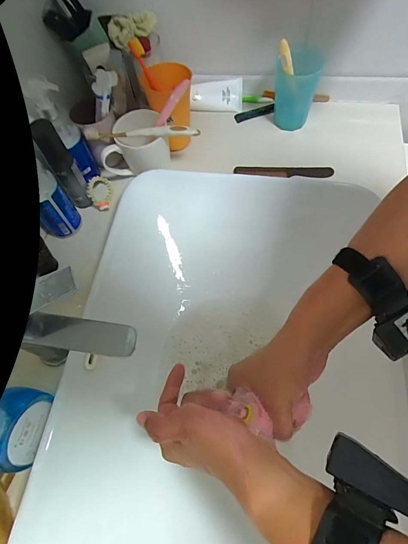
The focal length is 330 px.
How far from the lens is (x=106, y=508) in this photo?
0.391m

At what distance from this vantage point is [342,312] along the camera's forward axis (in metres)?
0.319

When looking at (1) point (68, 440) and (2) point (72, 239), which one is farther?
(2) point (72, 239)

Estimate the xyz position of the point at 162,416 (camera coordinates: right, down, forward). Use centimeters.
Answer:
(-3.9, 13.4, 30.9)

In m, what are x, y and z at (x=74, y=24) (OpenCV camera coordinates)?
(-0.207, -0.396, 0.529)

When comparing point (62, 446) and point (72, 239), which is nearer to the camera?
point (62, 446)

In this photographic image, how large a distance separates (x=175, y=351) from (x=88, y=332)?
0.588ft

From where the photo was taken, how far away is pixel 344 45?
0.561 metres

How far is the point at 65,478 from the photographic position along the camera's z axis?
1.295 feet

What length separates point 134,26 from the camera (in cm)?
54.2

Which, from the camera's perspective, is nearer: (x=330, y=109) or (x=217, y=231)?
(x=217, y=231)

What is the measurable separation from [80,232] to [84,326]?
0.824ft

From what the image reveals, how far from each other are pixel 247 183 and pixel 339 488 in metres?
0.403

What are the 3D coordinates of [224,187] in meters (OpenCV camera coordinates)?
(0.033, -0.131, 0.517)

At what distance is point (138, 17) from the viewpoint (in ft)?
1.773

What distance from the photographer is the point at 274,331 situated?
0.521 metres

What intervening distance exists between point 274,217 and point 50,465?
0.447 m

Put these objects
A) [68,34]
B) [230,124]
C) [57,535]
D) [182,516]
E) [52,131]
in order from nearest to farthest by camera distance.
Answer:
1. [57,535]
2. [182,516]
3. [52,131]
4. [68,34]
5. [230,124]

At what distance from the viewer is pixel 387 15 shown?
1.681ft

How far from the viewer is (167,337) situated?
52.2cm

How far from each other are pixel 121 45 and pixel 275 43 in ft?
0.869

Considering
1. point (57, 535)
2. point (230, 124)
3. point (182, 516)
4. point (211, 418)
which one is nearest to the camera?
point (211, 418)

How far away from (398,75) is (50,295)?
69.4cm
